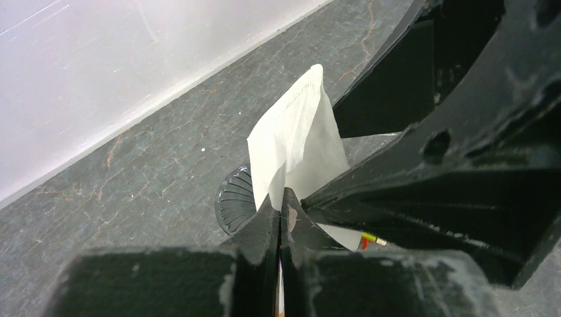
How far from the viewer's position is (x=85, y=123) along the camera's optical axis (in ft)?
1.879

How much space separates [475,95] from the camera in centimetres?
5.8

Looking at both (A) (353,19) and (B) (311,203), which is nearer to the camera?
(B) (311,203)

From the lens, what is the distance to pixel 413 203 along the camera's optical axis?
9.1 cm

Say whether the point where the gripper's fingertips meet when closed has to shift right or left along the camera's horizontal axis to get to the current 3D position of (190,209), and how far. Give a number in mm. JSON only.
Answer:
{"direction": "left", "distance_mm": 161}

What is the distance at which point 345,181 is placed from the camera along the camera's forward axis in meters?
0.102

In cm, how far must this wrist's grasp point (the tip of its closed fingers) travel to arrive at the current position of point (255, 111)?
41.5

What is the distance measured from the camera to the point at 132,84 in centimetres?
56.1

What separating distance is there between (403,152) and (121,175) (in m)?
0.592

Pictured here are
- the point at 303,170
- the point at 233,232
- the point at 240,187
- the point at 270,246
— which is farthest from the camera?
the point at 240,187

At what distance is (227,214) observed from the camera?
0.400 m

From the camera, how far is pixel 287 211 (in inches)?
4.35

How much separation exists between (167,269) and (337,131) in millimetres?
125

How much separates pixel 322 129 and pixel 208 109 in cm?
47.1

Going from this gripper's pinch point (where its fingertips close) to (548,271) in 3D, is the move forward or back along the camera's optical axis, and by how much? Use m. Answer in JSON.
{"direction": "forward", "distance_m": 0.208}

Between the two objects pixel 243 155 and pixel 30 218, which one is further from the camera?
pixel 30 218

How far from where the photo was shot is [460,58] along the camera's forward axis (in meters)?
0.112

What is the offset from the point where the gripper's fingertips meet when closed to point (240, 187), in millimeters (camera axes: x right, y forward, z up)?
(-63, 271, -23)

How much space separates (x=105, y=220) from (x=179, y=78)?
12.33 inches

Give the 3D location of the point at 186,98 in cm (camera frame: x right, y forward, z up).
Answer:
(-20.6, 59.5, 12.7)

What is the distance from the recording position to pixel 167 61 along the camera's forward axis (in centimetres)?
56.4

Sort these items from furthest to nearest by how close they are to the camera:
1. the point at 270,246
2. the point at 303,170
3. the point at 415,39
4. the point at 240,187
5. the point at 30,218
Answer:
the point at 30,218, the point at 240,187, the point at 303,170, the point at 415,39, the point at 270,246

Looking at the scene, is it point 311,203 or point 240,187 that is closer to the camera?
point 311,203

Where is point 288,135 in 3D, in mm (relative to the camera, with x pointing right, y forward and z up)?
(2, 136, 12)

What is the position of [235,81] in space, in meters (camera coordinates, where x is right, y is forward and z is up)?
(-0.101, 0.585, 0.160)
